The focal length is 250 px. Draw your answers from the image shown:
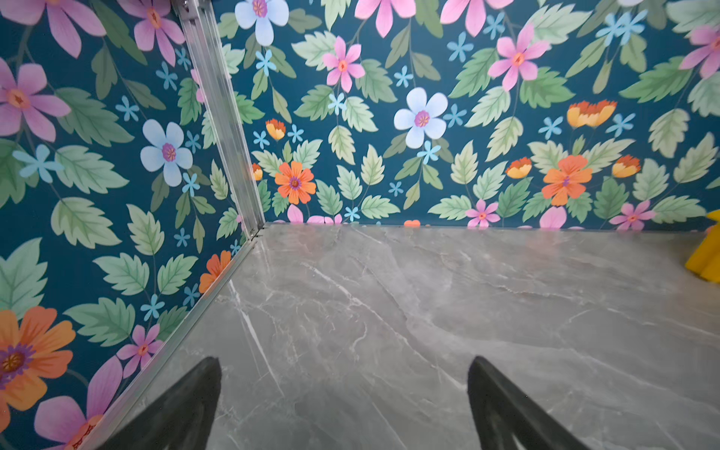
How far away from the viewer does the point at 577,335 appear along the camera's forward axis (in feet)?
0.921

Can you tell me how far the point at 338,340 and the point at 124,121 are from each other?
350 mm

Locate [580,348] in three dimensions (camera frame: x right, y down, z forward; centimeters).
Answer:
(25.0, 12.2, 26.9)

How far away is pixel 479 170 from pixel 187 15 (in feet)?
1.709

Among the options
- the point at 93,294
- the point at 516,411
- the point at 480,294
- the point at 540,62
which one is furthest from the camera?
the point at 540,62

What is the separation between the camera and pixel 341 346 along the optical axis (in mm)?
290

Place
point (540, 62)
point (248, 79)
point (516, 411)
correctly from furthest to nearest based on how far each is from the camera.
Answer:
1. point (248, 79)
2. point (540, 62)
3. point (516, 411)

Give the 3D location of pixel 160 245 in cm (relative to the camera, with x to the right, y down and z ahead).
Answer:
(-25.5, 2.5, 34.6)

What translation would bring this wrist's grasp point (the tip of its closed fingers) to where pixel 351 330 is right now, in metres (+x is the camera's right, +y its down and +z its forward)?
(0.007, 0.067, 0.213)

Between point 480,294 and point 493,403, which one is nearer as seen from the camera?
point 493,403

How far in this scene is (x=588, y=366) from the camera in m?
0.254

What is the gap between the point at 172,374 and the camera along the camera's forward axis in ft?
0.939

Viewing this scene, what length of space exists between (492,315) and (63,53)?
52.5 centimetres

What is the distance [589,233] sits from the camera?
0.430 metres

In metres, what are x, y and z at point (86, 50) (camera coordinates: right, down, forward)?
(-0.268, -0.170, 0.259)

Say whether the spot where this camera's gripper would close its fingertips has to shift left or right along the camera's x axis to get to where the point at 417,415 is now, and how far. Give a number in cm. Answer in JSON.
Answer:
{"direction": "right", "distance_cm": 6.5}

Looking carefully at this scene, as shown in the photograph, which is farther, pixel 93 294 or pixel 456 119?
pixel 456 119

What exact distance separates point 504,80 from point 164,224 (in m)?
0.540

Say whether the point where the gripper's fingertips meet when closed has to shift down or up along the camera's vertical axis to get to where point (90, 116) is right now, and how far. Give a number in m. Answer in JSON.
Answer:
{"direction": "up", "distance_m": 0.159}

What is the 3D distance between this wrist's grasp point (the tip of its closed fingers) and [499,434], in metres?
0.053

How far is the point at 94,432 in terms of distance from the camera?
0.815 ft

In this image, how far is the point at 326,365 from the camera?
0.899 ft

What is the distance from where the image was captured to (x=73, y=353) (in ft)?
0.829

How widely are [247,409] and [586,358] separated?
347mm

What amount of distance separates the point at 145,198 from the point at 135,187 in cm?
1.8

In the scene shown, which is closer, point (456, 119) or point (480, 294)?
point (480, 294)

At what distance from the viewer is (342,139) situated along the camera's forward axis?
46.9 centimetres
